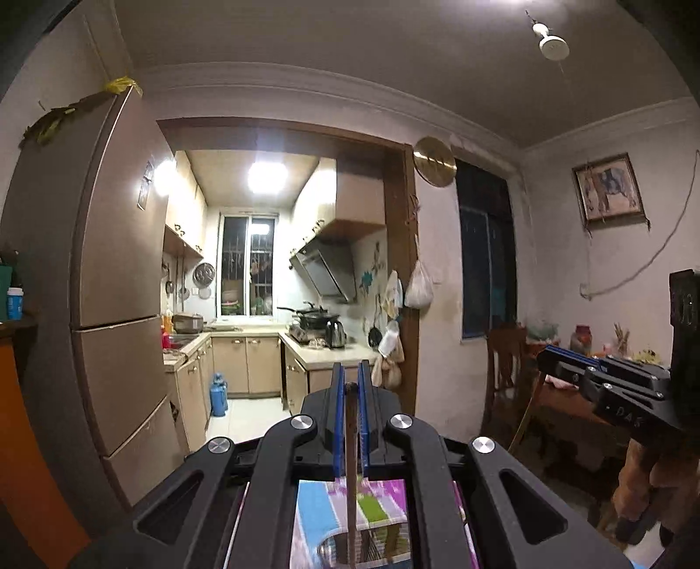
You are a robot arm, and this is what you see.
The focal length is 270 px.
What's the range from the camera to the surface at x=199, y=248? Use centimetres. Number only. 265.8
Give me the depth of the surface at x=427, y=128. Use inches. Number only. 61.6
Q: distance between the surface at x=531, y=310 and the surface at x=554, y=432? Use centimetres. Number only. 137.8
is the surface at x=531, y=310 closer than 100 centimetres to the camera Nope.
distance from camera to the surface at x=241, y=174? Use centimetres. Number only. 227.8
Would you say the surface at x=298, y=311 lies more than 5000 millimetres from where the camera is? Nope.
